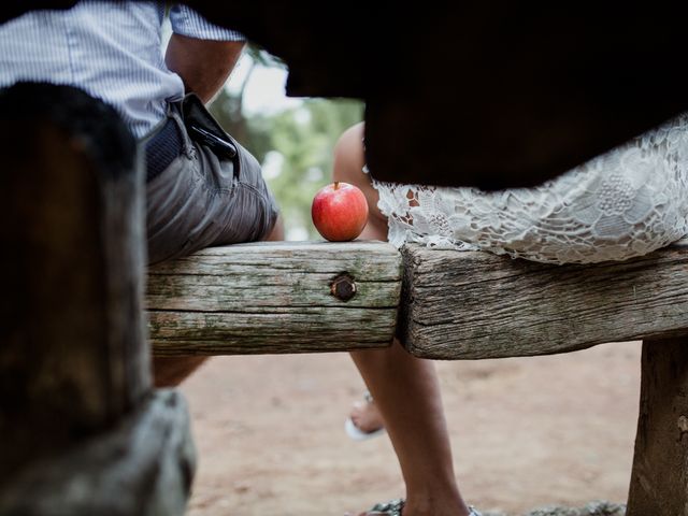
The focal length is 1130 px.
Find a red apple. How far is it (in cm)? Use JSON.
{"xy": [340, 212], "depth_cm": 149.1}
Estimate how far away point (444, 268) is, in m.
1.40
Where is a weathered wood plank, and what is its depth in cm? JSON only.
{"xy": [273, 298], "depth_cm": 139.3}
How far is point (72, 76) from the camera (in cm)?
126.2
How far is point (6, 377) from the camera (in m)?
0.89
